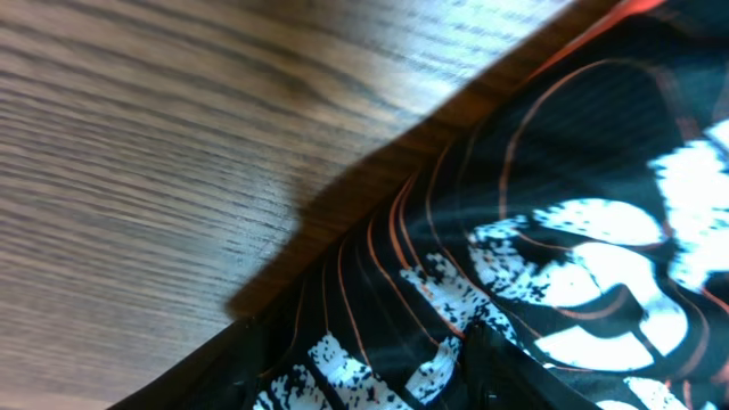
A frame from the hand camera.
How far off is the surface at (91,380) from whoever took this picture? I'd say 14.8 cm.
I want to know how far the surface at (172,133) is from the camera. Its depth is about 10.6 cm.
Looking at this photo, would you say the surface at (666,96) is nearer to the camera than the surface at (196,386)? Return a boolean. False
how far away is the surface at (420,186) from the camera in this shot Its depth is about 10.2 cm.
How far apart, point to point, are the surface at (172,133) and the surface at (91,380)? Roughly 11.5 cm.
Distance, the surface at (377,109) to the surface at (360,298)? Around 5.3 cm.
I'm wondering how far the surface at (666,96) is from the surface at (196,386). 12.1 cm
How far does the camera sit from the surface at (360,298)? Close to 9.9 cm.
